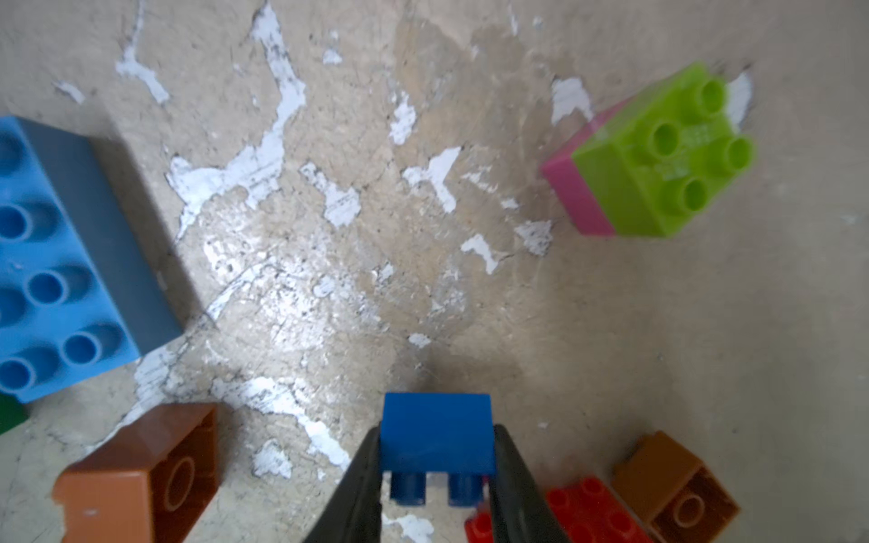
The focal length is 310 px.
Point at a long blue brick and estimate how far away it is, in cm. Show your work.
Pixel: (71, 263)
Edges: (91, 145), (91, 377)
Span in the image = 377 − 145 = 232 px
True span ≈ 6.4 cm
Distance from the camera = focal length × true span / span in the image = 310 × 6.4 / 232 = 8.6 cm
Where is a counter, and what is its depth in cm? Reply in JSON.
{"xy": [375, 234], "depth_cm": 11.0}
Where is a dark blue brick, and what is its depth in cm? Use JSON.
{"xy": [436, 433], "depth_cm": 8.3}
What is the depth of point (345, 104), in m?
0.103
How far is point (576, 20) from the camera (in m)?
0.111
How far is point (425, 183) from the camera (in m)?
0.110
